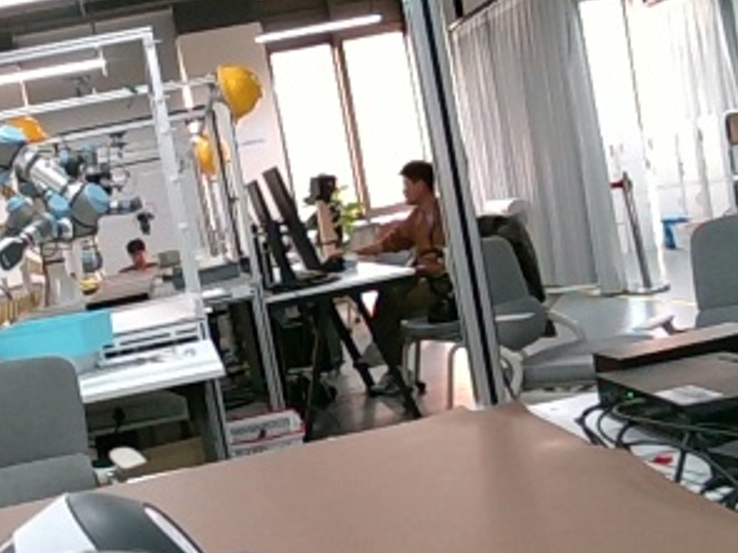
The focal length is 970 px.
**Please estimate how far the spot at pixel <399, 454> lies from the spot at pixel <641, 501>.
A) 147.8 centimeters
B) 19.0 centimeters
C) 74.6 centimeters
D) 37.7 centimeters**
D)

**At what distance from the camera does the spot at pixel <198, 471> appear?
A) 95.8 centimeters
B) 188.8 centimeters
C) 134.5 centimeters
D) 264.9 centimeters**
C)

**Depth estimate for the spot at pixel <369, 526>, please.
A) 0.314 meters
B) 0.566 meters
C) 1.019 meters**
C)

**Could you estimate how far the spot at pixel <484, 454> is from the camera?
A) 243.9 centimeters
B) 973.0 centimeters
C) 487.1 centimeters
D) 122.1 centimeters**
D)

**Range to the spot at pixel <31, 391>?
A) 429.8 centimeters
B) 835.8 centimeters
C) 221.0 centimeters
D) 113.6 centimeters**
C)

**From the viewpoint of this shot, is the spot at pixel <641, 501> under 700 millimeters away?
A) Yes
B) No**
B)

